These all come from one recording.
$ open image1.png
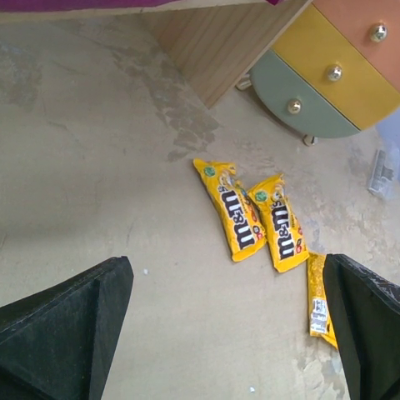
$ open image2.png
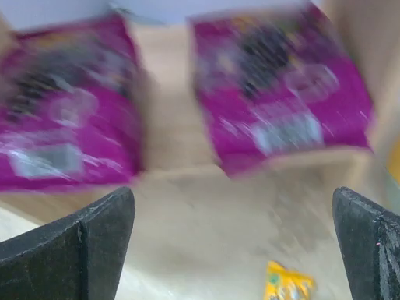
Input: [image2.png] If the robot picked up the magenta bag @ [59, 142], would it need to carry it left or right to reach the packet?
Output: Right
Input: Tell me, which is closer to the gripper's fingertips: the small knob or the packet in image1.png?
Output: The packet
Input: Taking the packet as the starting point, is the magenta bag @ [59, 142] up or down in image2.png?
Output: Up
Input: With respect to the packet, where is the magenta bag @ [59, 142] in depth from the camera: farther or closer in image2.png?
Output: Closer
